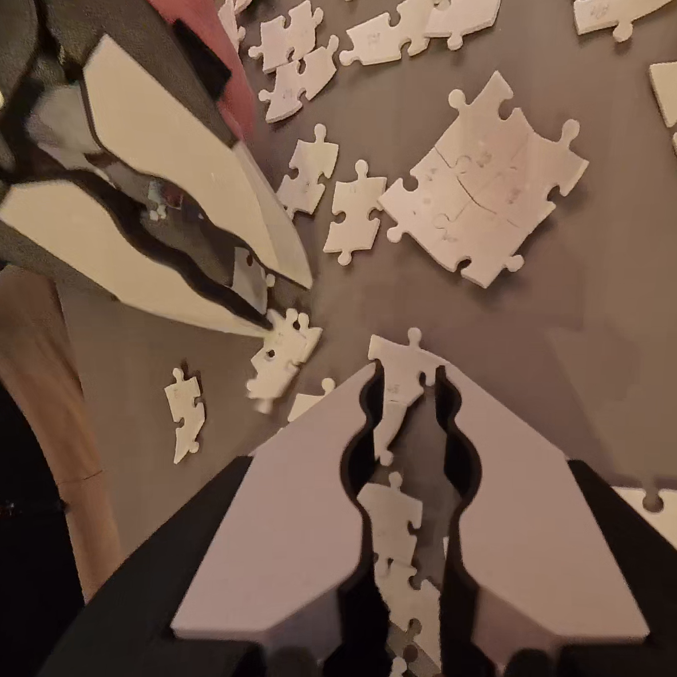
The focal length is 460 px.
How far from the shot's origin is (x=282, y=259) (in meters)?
0.191

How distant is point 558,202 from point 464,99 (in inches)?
1.97

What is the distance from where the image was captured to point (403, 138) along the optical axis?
0.645ft

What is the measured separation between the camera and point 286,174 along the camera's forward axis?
0.233m

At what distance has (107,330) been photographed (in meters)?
0.301

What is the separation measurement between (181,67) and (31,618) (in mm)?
288

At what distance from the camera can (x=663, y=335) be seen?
4.92 inches

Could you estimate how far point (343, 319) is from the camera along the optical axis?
198mm

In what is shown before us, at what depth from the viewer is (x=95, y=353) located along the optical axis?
11.98 inches

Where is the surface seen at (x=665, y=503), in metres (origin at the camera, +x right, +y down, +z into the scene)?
(0.093, 0.047, 0.112)

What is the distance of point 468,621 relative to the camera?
2.55 inches

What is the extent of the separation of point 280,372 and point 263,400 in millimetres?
17

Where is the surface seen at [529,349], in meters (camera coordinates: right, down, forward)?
(0.065, 0.005, 0.148)

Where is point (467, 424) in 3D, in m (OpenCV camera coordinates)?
(0.030, 0.020, 0.100)

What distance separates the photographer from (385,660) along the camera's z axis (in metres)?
0.153
